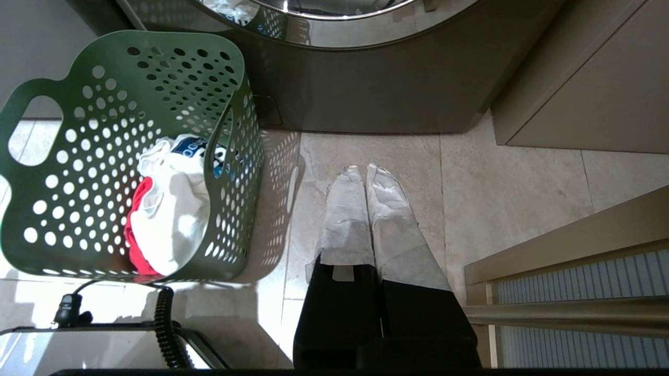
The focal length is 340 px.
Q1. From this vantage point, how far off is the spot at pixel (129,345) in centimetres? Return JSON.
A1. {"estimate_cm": 44.1}

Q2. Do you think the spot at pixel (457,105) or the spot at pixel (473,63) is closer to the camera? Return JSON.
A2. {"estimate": "spot at pixel (473,63)"}

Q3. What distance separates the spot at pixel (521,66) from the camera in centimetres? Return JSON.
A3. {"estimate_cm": 64.5}

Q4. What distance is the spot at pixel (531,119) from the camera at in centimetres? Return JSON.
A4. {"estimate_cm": 66.8}

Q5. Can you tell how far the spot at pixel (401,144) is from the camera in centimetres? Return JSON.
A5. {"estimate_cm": 78.0}

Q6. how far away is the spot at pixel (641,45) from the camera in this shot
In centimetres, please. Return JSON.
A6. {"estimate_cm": 48.2}

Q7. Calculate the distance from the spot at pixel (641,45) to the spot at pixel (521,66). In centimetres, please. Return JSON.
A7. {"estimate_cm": 18.5}

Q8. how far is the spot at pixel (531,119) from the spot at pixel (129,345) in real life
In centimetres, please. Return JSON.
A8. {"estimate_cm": 78.2}

